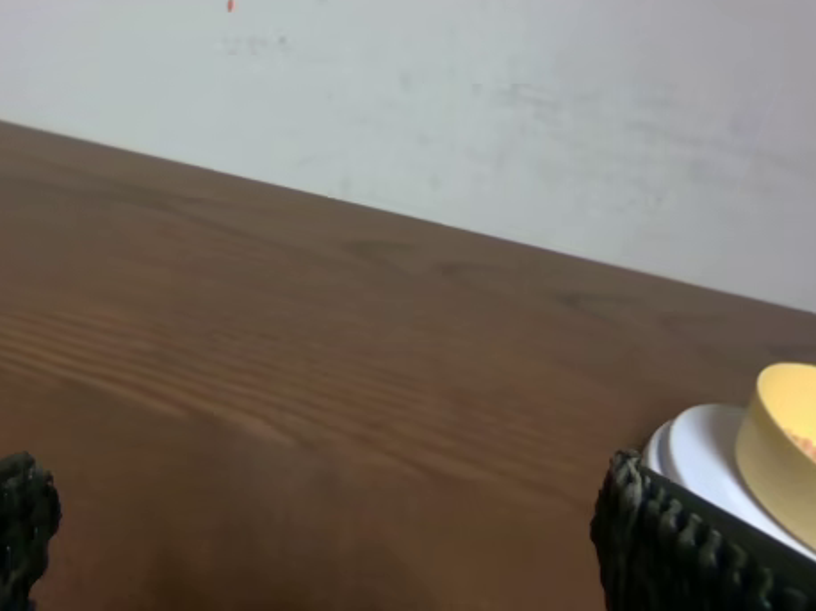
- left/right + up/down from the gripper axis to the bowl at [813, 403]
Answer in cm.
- Go 27.5cm right and 13.0cm down.
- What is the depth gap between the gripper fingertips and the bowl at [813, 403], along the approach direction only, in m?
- Still 0.196m.
